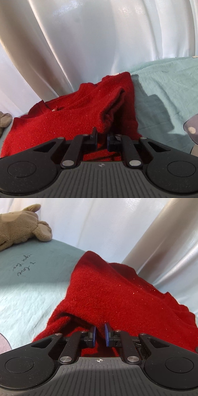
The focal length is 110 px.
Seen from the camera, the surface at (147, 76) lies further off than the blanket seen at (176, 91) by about 7 centimeters.
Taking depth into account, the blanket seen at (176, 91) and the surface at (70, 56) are 32 centimeters apart.
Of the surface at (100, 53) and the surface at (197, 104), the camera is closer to the surface at (197, 104).
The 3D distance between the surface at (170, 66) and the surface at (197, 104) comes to 15 centimeters.
